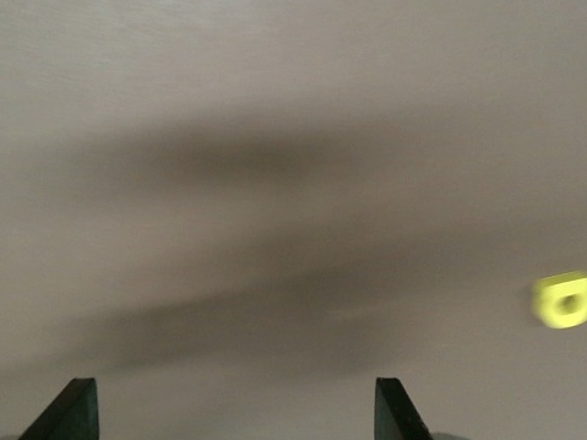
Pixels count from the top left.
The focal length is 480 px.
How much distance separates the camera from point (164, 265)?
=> 0.20 meters
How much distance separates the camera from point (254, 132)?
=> 0.19 meters
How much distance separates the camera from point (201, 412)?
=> 0.23 meters
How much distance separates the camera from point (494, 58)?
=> 0.20 meters
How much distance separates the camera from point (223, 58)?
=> 0.18 meters
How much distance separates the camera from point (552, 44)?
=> 0.20 meters
